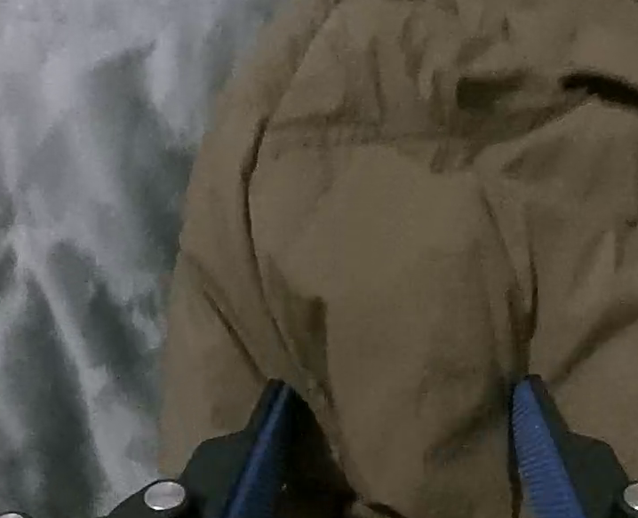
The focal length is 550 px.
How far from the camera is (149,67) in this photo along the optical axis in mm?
273

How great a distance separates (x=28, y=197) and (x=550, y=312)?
0.231m

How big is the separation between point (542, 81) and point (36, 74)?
273mm

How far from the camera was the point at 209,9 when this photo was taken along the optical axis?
0.969 feet

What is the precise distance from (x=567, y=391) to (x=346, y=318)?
0.064 m

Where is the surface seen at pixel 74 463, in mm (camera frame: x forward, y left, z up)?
(184, 95, -76)

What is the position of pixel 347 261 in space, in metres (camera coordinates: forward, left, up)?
(0.144, -0.008, -0.001)

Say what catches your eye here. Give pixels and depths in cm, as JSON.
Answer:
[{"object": "olive-brown quilted puffer jacket", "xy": [624, 189], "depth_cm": 16.4}]

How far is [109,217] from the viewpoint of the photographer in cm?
22.9

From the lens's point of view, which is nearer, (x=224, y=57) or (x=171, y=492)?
(x=171, y=492)

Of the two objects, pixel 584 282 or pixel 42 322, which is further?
pixel 42 322

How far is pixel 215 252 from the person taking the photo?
0.523 feet

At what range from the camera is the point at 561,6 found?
0.231 metres

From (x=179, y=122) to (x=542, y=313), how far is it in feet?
0.616

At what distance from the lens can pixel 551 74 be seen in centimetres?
18.2

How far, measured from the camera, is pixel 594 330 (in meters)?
0.138

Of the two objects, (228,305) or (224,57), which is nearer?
(228,305)

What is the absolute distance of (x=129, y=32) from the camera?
290 mm
